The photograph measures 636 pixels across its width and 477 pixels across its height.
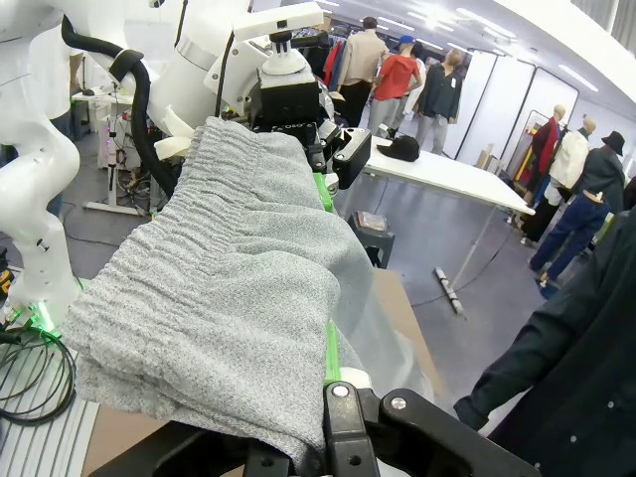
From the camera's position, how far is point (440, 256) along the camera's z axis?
285.0cm

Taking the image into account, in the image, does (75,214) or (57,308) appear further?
(75,214)

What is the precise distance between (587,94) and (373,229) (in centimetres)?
478.7

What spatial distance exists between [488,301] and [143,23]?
3.119 meters

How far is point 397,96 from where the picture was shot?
3541 millimetres

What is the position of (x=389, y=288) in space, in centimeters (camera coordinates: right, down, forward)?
(17.1, 9.9, 86.0)

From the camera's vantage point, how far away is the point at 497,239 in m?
3.455

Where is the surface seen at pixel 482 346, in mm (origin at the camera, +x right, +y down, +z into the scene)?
(1030, 619, 2051)

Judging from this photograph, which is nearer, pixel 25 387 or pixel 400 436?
pixel 400 436

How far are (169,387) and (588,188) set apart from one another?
3429 millimetres

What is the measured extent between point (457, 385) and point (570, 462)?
153.7 centimetres

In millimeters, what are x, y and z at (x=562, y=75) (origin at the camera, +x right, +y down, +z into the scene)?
(3522, -2488, 3910)

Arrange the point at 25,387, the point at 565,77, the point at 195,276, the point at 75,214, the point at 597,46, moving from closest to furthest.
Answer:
the point at 195,276 → the point at 25,387 → the point at 75,214 → the point at 597,46 → the point at 565,77

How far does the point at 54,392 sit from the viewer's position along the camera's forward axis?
51.4cm

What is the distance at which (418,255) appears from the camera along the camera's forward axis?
278.0 centimetres

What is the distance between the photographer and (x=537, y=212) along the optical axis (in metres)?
3.428

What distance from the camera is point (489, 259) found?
3.014 meters

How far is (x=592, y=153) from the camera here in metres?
2.494

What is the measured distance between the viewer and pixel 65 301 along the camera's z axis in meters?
0.629

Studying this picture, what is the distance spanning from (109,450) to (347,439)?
0.474 meters

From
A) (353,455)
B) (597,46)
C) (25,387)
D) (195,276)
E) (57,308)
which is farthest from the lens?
(597,46)

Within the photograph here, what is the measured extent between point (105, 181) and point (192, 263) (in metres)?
2.908

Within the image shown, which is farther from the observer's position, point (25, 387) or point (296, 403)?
point (25, 387)
